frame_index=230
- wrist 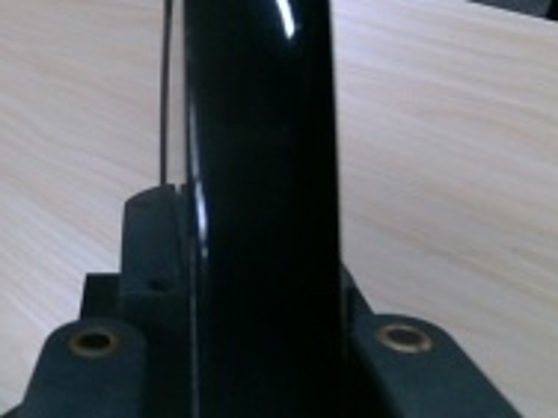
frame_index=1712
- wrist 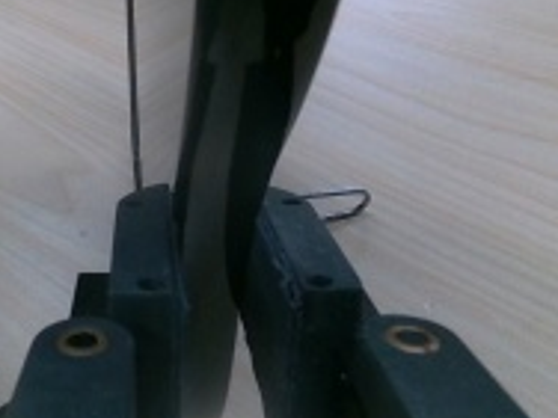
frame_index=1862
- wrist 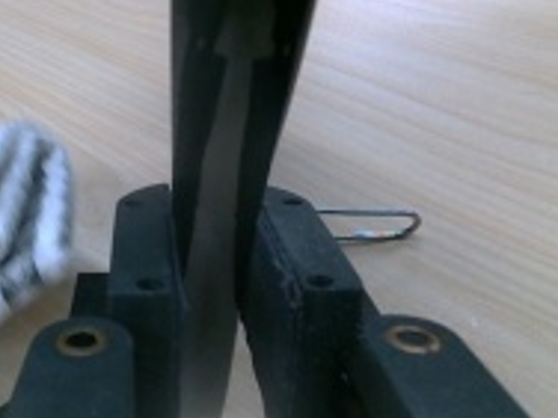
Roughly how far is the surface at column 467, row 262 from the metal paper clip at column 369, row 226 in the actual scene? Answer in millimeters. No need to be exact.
35 mm
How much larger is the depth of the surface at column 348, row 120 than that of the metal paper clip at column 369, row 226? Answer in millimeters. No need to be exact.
40 mm
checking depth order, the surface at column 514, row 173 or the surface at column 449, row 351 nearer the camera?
the surface at column 449, row 351
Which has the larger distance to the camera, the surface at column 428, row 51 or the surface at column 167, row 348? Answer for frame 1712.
the surface at column 428, row 51
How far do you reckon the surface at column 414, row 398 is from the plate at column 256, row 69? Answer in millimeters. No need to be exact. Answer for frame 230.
37 mm
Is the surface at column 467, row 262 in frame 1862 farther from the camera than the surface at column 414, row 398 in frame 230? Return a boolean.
true
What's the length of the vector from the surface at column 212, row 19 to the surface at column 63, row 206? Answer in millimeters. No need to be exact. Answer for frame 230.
309 mm
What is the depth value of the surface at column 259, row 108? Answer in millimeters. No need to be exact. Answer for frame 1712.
69 mm
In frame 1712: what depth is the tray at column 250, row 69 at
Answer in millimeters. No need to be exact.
65 mm
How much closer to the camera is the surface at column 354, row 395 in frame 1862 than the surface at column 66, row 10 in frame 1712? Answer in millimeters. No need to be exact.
276 mm
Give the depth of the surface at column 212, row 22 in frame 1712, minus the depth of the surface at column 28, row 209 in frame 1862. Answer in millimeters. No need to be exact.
-154 mm
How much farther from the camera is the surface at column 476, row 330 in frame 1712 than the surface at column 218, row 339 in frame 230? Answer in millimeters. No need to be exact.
153 mm
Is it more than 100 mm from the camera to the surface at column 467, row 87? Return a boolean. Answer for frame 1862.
true
